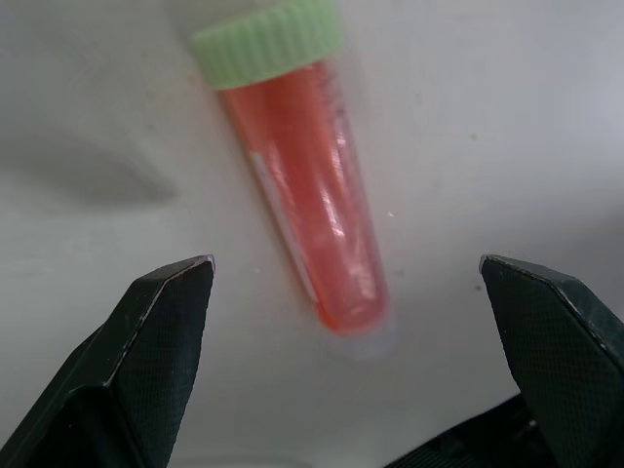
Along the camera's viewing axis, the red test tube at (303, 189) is 124 millimeters out.
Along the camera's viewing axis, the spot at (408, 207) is 149 millimeters out.
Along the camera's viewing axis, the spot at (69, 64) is 90 millimeters out.
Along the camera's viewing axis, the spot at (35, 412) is 54 millimeters out.
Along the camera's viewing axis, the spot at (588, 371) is 63 millimeters out.
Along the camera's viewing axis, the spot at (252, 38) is 97 millimeters out.
